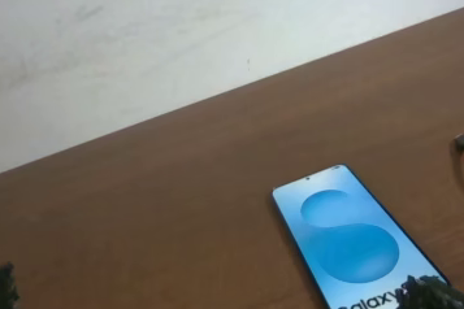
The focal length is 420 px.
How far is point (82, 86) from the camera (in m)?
0.59
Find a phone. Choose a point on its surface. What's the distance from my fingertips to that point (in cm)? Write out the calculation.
Where the fingertips would meet: pixel (212, 295), depth ~ 9.5 cm
Phone: pixel (364, 256), depth ~ 29.7 cm
Ahead = object depth - fingertip depth = 29.7 - 9.5 = 20.2 cm
Right of the fingertips ~ 10.5 cm
Down from the fingertips ~ 4.4 cm
Straight-line distance = sqrt(ahead**2 + right**2 + down**2) = sqrt(20.2**2 + 10.5**2 + 4.4**2) = 23.2 cm
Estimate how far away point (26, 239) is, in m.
0.46
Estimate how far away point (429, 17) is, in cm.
63.1
